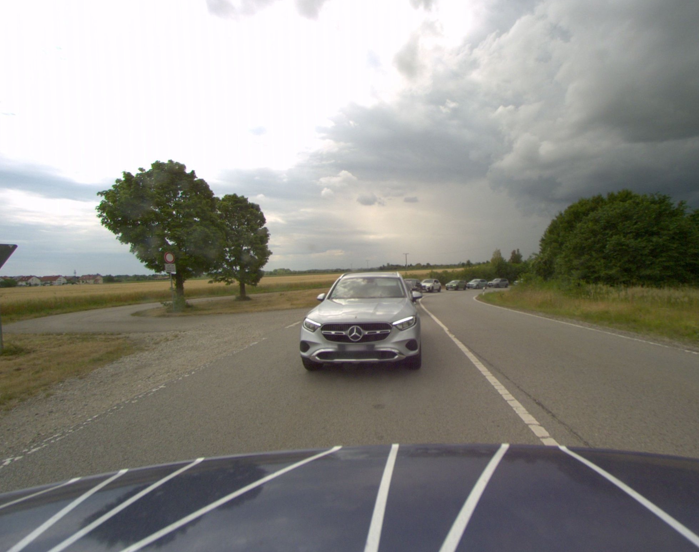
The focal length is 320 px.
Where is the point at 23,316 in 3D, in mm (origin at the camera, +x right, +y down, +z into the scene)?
(-18261, 2373, 21478)

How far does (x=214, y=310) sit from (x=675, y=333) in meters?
21.0

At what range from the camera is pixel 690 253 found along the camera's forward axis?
50.8ft

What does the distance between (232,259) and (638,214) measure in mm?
28133

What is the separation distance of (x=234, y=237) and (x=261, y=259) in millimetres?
5304

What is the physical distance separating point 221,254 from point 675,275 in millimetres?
28511

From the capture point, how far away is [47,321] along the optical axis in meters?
19.9

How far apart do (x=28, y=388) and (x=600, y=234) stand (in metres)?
25.2

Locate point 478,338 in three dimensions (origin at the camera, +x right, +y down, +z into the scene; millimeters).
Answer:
(3457, 1652, 8164)

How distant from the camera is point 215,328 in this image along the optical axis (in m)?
12.7

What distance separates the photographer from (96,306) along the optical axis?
88.2ft

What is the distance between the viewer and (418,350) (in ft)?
14.9

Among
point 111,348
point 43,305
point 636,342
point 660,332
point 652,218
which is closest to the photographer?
point 636,342

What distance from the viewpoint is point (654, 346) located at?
6695 millimetres

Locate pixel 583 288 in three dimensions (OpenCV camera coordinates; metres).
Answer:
(13.30, 0.74, 16.62)

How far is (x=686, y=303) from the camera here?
11.9 metres

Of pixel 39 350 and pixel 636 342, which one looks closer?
pixel 636 342

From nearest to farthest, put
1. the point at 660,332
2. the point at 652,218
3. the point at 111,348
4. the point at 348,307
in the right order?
the point at 348,307, the point at 660,332, the point at 111,348, the point at 652,218

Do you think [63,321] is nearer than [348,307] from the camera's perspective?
No

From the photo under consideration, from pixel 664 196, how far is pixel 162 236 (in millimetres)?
28133

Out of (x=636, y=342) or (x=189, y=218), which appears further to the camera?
(x=189, y=218)

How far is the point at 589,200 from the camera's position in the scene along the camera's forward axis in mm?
27940

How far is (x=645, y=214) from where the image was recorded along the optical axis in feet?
55.6
